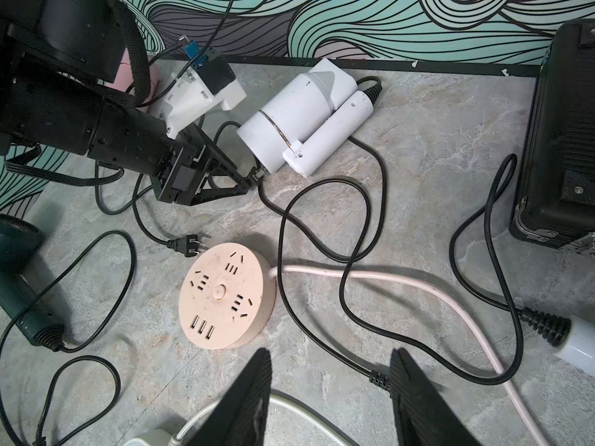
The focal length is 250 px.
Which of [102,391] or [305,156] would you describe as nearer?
[305,156]

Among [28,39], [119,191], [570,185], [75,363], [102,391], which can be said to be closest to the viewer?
[570,185]

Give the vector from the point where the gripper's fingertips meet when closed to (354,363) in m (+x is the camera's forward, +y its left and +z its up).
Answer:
(0.144, -0.045, -0.077)

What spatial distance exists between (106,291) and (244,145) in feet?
0.924

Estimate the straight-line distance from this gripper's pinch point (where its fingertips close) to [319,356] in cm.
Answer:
18.0

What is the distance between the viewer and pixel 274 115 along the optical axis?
308 mm

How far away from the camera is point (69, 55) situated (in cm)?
20.0

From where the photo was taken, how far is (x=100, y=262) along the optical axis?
425mm

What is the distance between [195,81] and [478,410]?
37.8 centimetres

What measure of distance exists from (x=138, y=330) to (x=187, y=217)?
0.490 feet

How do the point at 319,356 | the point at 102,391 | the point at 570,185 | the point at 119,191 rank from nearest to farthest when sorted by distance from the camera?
1. the point at 570,185
2. the point at 319,356
3. the point at 102,391
4. the point at 119,191

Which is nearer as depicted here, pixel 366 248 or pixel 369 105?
pixel 366 248

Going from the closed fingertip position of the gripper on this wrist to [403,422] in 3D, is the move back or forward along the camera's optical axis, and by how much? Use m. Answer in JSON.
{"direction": "back", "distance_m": 0.020}

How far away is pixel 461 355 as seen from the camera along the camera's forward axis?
211 millimetres

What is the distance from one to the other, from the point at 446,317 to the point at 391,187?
141 millimetres

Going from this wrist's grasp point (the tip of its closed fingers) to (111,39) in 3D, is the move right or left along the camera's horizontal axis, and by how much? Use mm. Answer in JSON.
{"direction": "left", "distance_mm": 154}

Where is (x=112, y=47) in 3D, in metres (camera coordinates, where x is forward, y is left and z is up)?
(0.214, 0.144, 0.129)

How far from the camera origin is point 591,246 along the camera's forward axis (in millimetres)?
167

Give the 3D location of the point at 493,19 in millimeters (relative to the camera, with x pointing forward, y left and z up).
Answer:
(279, -241, 234)

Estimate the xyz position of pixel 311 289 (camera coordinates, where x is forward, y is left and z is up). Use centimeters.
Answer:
(28.4, -1.8, -7.0)

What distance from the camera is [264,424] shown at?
89 mm

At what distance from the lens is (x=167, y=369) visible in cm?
31.6

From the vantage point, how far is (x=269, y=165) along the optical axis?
334 mm

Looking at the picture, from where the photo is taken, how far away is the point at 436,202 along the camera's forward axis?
264 mm

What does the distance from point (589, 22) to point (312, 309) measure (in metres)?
0.376

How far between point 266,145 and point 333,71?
0.125 meters
